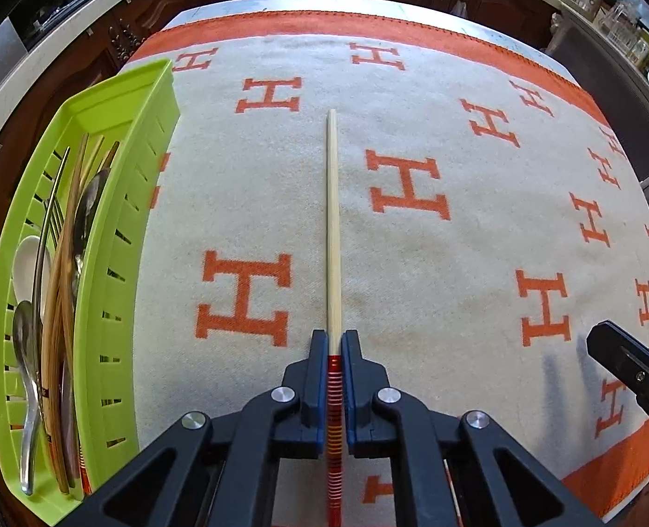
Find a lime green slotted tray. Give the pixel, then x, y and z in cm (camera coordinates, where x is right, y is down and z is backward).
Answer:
(107, 250), at (-10.2, -0.7, -10.6)

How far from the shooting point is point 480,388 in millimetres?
122

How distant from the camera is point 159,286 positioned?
0.444 ft

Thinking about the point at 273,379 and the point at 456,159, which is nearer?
the point at 273,379

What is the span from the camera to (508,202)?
0.522 feet

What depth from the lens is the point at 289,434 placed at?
0.068m

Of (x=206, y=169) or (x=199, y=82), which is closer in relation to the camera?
(x=206, y=169)

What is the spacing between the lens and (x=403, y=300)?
137mm

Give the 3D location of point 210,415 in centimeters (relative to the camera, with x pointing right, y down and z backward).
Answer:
(-5.5, 7.3, -11.6)

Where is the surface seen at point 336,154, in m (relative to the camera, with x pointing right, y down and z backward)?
(0.007, -0.066, -0.164)

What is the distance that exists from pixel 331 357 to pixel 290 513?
0.086 metres

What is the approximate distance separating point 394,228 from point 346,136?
0.228 feet

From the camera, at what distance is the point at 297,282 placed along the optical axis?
0.138m

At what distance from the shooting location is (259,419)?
69mm

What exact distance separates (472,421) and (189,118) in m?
0.236

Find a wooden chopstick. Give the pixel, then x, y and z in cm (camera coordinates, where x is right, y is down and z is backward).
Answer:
(331, 213), at (0.4, -2.7, -15.1)

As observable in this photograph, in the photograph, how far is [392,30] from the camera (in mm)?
231

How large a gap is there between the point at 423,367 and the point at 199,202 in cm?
15.0

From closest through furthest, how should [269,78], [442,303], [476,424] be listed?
[476,424] < [442,303] < [269,78]
